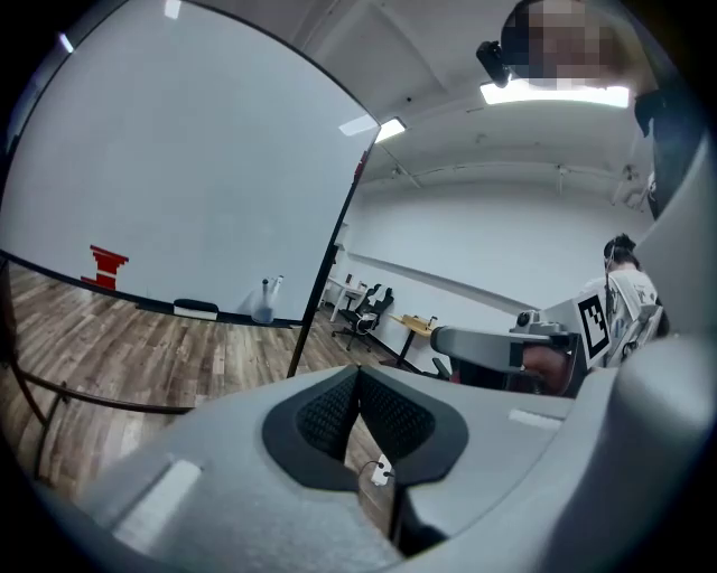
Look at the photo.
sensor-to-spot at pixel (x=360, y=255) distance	3.76 m
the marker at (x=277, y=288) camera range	0.49 m
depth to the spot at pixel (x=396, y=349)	2.63 m
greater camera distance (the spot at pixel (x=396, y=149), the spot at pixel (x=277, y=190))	the spot at pixel (x=396, y=149)
